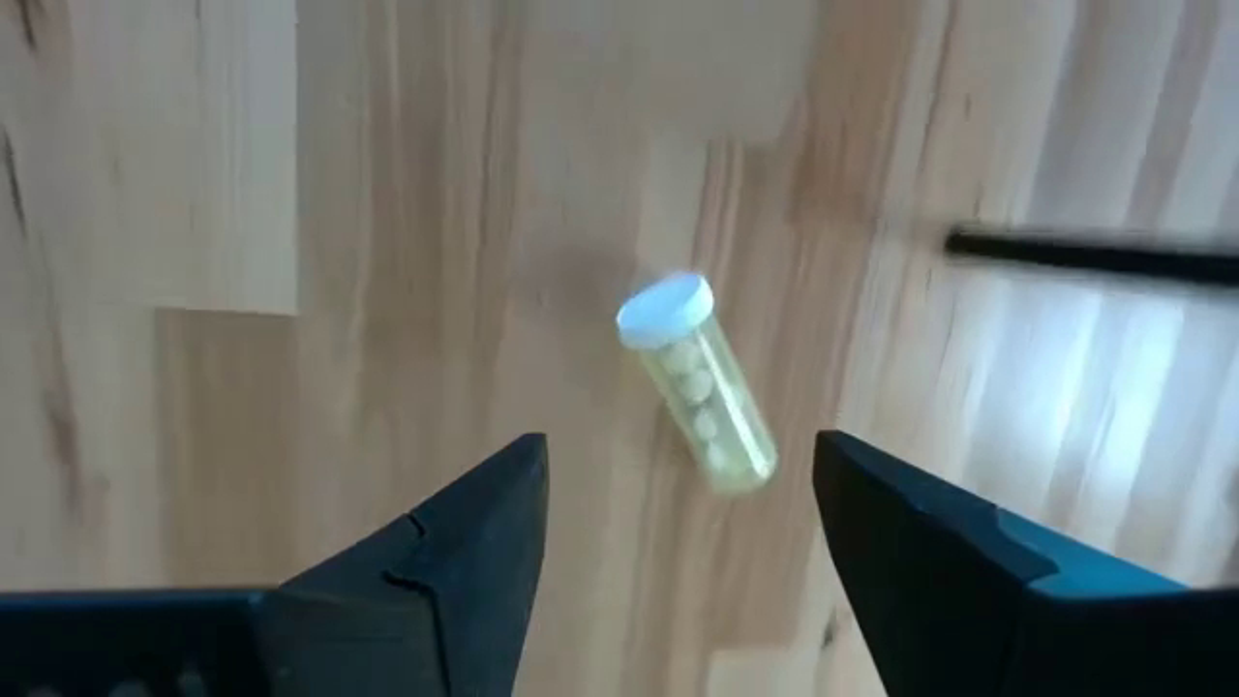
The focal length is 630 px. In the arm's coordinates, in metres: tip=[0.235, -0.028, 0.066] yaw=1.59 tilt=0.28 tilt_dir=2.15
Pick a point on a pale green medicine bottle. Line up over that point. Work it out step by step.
Pale green medicine bottle: at (664, 320)
Where the gripper would land: (603, 354)
Gap right in the image: about 0.015 m
Gap up in the image: about 0.012 m
Image right, in the arm's axes = (cos(yaw), sin(yaw)) = (cos(1.59), sin(1.59)) = (-0.019, 1.000)
Image up, in the arm's axes = (-sin(yaw), cos(yaw)) = (-1.000, -0.019)
Move = gap right * image right + gap up * image up = 0.015 * (-0.019, 1.000) + 0.012 * (-1.000, -0.019) = (-0.012, 0.015) m
Goal = tip + move = (0.235, -0.028) + (-0.012, 0.015) = (0.223, -0.013) m
Length of the move = sqrt((-0.012)^2 + 0.015^2) = 0.019 m
Lined up already (within 0.02 m)? 0.019 < 0.02, so yes
